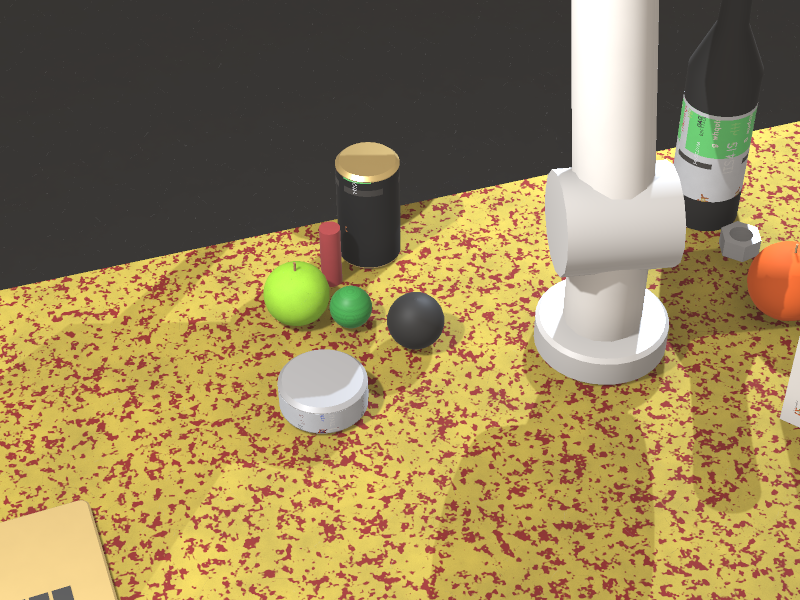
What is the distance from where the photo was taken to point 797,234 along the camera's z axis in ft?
5.18

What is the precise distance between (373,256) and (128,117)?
1.97 meters

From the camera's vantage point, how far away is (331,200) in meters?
3.13

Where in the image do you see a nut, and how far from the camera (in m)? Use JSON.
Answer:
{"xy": [739, 241], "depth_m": 1.538}

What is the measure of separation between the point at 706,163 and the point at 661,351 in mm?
230

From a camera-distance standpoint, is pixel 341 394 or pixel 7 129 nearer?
pixel 341 394

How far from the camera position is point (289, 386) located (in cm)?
136.5

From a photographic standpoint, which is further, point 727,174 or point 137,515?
point 727,174

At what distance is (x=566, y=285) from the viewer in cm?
140.7

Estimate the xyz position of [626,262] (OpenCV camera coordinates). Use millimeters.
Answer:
(206, -34, 1328)

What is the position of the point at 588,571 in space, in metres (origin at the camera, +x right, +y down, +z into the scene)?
(0.161, 0.232, 1.247)

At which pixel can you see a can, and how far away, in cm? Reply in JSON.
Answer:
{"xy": [323, 391], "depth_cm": 136.0}

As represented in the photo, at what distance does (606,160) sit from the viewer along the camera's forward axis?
1293mm

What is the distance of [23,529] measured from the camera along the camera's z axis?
127.0 cm

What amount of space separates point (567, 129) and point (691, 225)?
1.76 m

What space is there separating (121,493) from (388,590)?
264 mm

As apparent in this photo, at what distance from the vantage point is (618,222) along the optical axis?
1.30 m

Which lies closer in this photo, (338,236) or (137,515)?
(137,515)

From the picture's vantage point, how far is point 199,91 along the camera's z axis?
344.4 centimetres
